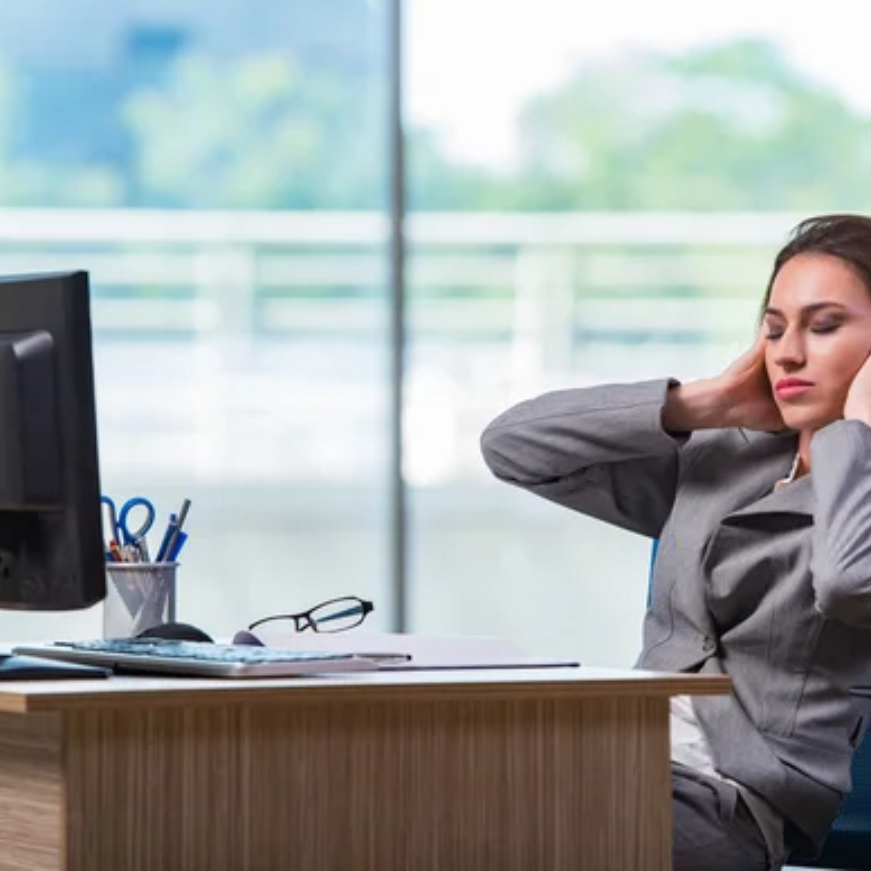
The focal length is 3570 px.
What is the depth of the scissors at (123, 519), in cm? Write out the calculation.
Edge pixels: (106, 515), (156, 515)
Physical span across the line of sight: about 5.7 cm
Apparent span = 156 - 106 = 50 px
Depth = focal length * physical span / apparent span = 3570 * 5.7 / 50 = 407.0 cm
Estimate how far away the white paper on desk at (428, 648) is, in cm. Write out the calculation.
Edge pixels: (235, 642), (578, 664)
Physical span across the line of sight: about 35.7 cm
Apparent span = sqrt((578 - 235)^2 + (664 - 642)^2) = 344 px
Depth = focal length * physical span / apparent span = 3570 * 35.7 / 344 = 370.5 cm
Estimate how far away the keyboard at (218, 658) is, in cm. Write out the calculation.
Edge pixels: (13, 649), (376, 670)
Physical span across the line of sight: about 33.2 cm
Apparent span = sqrt((376 - 13)^2 + (670 - 649)^2) = 364 px
Depth = focal length * physical span / apparent span = 3570 * 33.2 / 364 = 325.6 cm
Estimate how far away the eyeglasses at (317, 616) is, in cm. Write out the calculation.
Edge pixels: (246, 630), (373, 602)
Physical span across the line of sight: about 14.5 cm
Apparent span = sqrt((373 - 246)^2 + (630 - 602)^2) = 130 px
Depth = focal length * physical span / apparent span = 3570 * 14.5 / 130 = 398.2 cm
